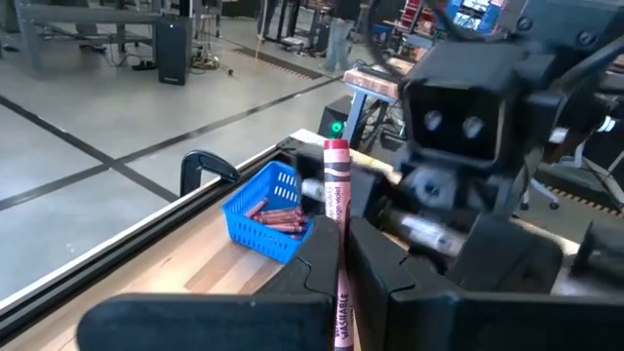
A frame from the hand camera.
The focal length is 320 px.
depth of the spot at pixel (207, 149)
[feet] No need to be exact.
~8 feet
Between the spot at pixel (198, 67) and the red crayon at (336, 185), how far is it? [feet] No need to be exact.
~14 feet
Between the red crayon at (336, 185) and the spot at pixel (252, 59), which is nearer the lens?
the red crayon at (336, 185)
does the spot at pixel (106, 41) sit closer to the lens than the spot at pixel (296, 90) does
yep
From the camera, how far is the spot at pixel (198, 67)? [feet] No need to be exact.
~12 feet
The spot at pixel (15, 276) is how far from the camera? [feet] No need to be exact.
~4 feet
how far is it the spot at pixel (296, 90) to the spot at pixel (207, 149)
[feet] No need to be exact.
~7 feet
